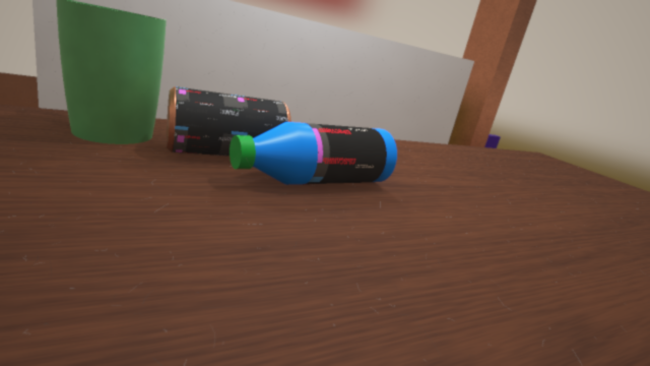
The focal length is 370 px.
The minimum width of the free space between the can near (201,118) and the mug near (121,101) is 1.2 cm.
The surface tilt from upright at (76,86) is 5 degrees.
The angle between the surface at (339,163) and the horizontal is 87 degrees.
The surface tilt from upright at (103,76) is 4 degrees.
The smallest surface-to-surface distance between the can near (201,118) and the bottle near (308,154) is 1.1 cm.
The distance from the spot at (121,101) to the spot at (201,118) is 7.9 cm.
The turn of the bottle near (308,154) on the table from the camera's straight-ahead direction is 54 degrees.
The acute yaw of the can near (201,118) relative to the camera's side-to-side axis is 23 degrees.
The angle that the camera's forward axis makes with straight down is 70 degrees.
